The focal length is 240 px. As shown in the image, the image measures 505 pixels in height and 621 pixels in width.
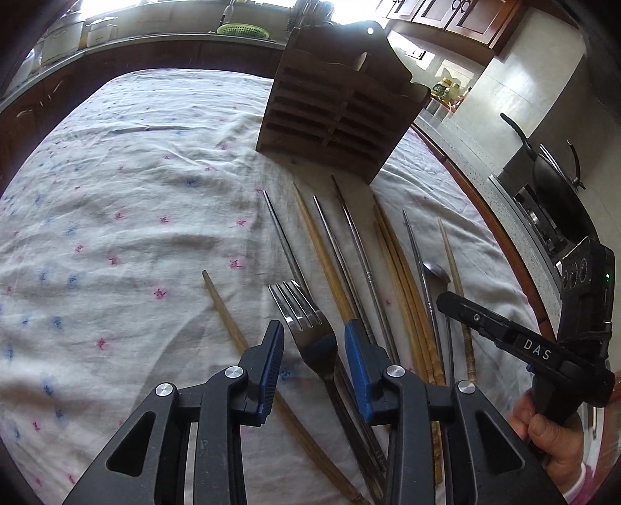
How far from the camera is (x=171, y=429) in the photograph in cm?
4.9

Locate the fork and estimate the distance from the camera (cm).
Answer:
(307, 323), 13.8 cm

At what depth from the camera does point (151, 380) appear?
9.9 centimetres

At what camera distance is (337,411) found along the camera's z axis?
12.9 centimetres

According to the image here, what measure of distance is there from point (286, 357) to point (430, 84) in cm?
175.4

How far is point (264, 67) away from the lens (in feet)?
3.081

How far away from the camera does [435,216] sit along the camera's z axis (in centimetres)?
32.1

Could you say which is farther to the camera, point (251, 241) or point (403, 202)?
point (403, 202)

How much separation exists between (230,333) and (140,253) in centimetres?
8.6

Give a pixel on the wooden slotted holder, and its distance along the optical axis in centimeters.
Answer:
(334, 113), 21.7 centimeters

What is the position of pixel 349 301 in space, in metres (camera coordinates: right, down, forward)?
(0.027, 0.027, 0.179)

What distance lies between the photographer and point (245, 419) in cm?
6.2

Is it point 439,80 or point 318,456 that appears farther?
point 439,80

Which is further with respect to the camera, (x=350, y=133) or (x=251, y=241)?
(x=350, y=133)

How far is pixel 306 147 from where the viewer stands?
0.829 feet

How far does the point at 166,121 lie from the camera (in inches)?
8.89

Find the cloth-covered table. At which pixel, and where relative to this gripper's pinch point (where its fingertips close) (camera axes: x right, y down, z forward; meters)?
(117, 187), offset (-0.175, -0.105, 0.021)

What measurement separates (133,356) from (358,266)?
0.598 feet

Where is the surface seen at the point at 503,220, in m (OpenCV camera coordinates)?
(0.404, -0.097, 0.387)

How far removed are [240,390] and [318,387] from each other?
7.7 centimetres
